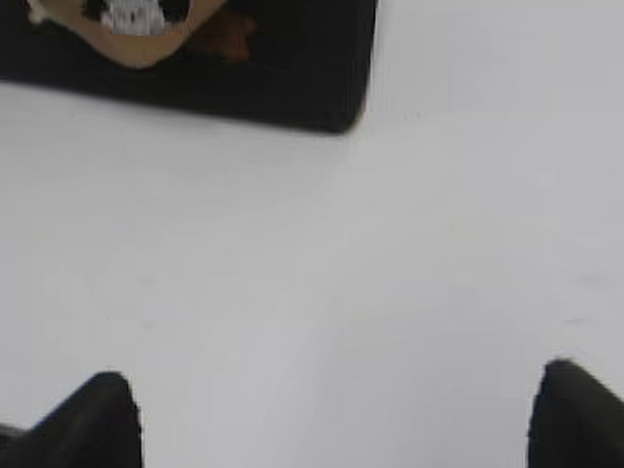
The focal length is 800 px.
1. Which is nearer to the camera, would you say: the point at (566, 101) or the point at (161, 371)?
point at (161, 371)
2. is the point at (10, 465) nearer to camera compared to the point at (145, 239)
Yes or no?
Yes
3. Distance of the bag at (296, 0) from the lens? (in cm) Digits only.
40.0
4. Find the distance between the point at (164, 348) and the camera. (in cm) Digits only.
38.9
